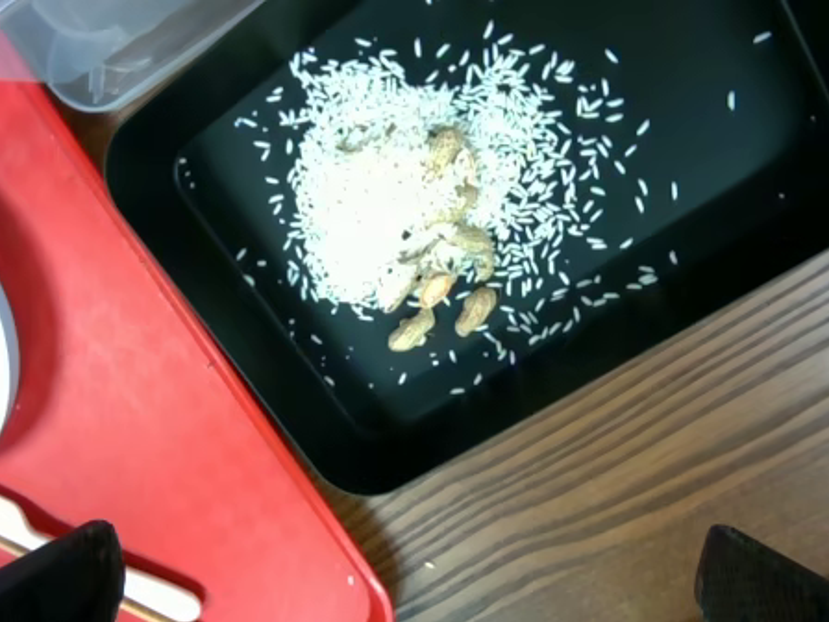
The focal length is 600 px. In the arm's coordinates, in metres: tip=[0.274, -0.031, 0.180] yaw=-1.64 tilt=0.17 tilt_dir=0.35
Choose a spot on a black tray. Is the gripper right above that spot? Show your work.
Black tray: pixel (794, 167)
Going straight down, the gripper lands at: (440, 300)
Error right in the picture ~ 0.145 m
Error up in the picture ~ 0.059 m
Picture right, in the arm's axes = (cos(yaw), sin(yaw)) = (cos(-1.64), sin(-1.64)) = (-0.069, -0.998)
Picture up, in the arm's axes = (-sin(yaw), cos(yaw)) = (0.998, -0.069)
Move = error right * picture right + error up * picture up = 0.145 * (-0.069, -0.998) + 0.059 * (0.998, -0.069) = (0.049, -0.149) m
New position = tip + move = (0.274, -0.031) + (0.049, -0.149) = (0.323, -0.180) m
Distance to move = sqrt(0.049**2 + (-0.149)**2) = 0.157 m
Lined up (within 0.02 m)? 0.157 >= 0.02, so no
